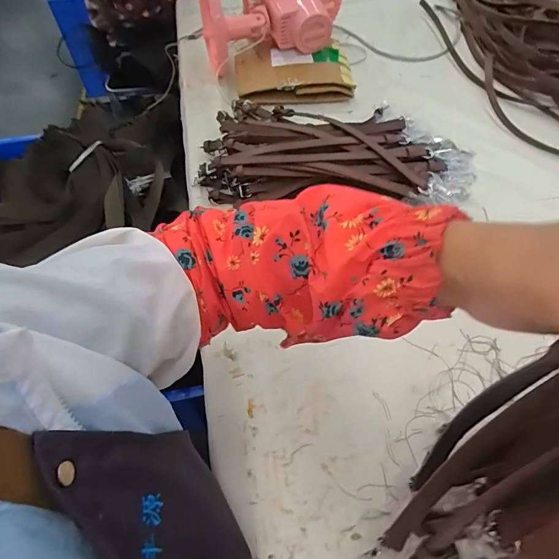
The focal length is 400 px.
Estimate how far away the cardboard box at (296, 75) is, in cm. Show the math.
Endpoints: (235, 74), (350, 70)
Real span ~ 24.3 cm
Span in the image = sqrt((350 - 235)**2 + (74 - 70)**2) = 115 px
Depth = focal length * real span / span in the image = 400 * 24.3 / 115 = 84.5 cm
